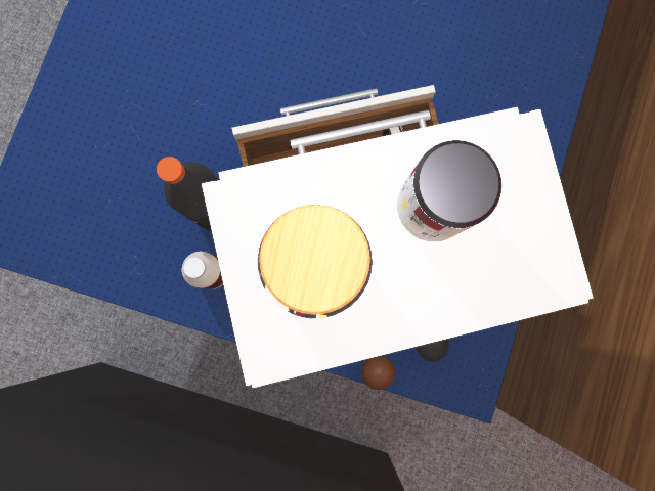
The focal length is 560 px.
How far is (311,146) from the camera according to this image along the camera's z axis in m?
0.98

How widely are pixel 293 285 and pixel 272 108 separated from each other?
0.67m

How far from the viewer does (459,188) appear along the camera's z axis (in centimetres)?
45.0

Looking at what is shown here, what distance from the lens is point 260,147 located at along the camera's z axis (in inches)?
36.58

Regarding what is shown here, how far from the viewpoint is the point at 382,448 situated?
5.887 feet

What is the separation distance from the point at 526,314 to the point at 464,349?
1.416 ft

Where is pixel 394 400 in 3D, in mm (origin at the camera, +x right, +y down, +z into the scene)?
(219, 505, 1811)

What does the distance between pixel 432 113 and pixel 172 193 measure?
1.393ft

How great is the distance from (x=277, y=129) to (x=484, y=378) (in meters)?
0.55

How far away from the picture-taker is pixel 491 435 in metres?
1.80

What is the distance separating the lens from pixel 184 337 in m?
1.82

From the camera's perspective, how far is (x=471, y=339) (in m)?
0.97

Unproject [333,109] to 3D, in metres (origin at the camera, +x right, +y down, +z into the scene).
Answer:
(0.009, -0.211, 0.867)

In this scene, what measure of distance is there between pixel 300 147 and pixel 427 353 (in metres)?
0.45

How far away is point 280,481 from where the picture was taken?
121.2cm

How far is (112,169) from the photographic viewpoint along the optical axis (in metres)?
0.99

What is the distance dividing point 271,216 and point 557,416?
84.4 centimetres

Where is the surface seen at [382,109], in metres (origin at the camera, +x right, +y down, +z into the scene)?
(0.088, -0.218, 0.892)
